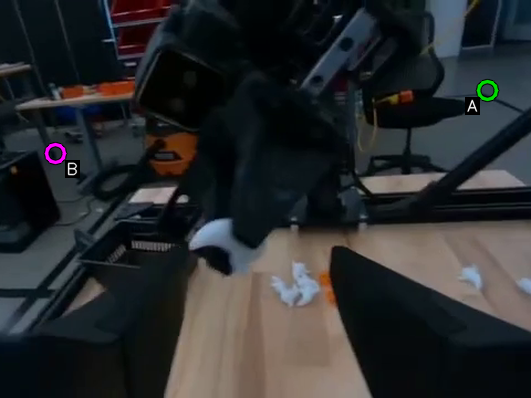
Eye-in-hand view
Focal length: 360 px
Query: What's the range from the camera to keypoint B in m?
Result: 4.05
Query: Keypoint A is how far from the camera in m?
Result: 4.45
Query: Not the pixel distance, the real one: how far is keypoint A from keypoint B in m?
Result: 5.18
